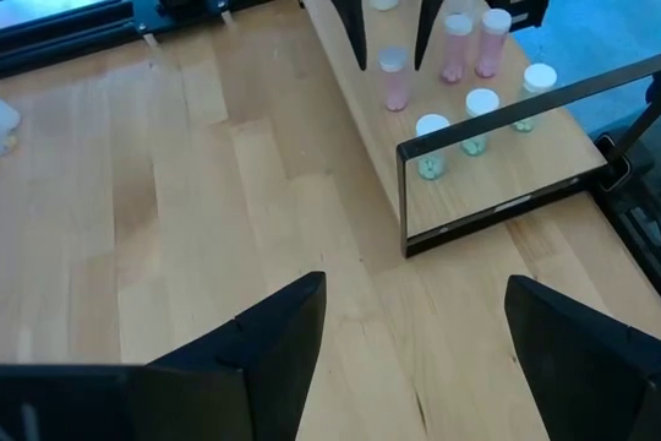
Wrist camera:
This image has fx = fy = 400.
To line up with the gripper, the translucent bottle at <540, 77> must be moved to the left in this image.
In image terms, to be aligned with the gripper, the pinkish bottle at <496, 34> must travel to the left.
